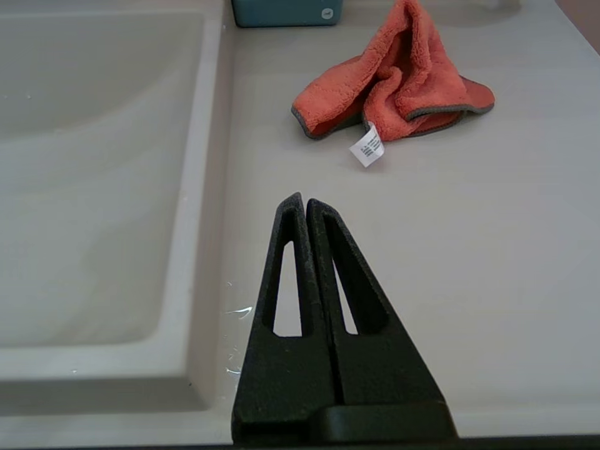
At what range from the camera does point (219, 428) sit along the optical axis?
213 mm

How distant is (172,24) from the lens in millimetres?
337

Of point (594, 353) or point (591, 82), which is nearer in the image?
point (594, 353)

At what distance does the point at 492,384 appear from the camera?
22.5 centimetres

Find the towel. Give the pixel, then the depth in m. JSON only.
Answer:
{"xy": [396, 87], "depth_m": 0.311}

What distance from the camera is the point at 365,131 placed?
0.33 m

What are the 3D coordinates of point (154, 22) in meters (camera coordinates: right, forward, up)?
(-0.124, 0.337, 0.172)

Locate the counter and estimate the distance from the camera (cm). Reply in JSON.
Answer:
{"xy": [502, 262], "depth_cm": 26.7}

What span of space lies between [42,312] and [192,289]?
170mm

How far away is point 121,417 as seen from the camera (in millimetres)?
214

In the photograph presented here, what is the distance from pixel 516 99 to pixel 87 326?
1.279ft

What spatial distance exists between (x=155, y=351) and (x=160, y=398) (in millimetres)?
32

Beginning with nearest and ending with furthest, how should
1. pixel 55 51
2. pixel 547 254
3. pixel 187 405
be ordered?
pixel 187 405 → pixel 547 254 → pixel 55 51

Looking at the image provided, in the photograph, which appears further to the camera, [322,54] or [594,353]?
[322,54]

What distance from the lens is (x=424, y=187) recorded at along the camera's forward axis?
11.86 inches

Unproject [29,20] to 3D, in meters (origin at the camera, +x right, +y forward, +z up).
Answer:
(-0.235, 0.336, 0.178)

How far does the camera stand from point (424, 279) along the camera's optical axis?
0.26 metres

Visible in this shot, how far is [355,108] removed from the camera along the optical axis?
12.42 inches

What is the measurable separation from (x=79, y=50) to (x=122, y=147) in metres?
0.09
